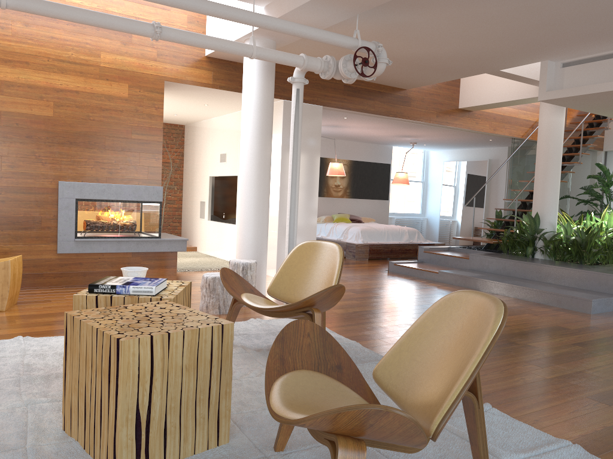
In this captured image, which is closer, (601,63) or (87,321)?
(87,321)

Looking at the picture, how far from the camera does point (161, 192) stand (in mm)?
5940

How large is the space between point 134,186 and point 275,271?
2078 mm

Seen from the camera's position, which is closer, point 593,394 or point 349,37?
point 593,394

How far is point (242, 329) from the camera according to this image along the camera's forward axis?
4113 millimetres

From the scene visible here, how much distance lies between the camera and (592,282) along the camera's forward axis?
5.99 m

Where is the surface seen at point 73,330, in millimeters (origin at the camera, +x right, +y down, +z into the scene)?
(-957, 417, 2183)

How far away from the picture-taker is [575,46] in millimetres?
5367

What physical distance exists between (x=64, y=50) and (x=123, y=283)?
3636mm

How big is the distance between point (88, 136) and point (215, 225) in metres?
3.23

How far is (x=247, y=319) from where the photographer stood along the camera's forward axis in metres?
4.48

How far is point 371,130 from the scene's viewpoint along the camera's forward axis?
32.3 feet

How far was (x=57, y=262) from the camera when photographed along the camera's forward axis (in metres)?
5.43

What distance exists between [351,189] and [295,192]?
22.7 ft

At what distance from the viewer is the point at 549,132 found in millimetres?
7145

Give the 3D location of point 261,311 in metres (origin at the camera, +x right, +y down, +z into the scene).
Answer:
(-0.30, 0.54, 3.47)

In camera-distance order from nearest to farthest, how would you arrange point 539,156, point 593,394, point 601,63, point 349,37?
1. point 593,394
2. point 349,37
3. point 601,63
4. point 539,156

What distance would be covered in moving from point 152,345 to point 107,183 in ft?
13.5

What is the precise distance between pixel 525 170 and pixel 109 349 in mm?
9146

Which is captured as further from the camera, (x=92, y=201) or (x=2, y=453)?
(x=92, y=201)

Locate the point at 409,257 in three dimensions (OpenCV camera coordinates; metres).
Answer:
(1.96, 0.54, 10.06)

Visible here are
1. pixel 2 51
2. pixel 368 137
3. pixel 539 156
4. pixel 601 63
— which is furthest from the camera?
pixel 368 137

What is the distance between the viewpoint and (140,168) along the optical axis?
581 centimetres
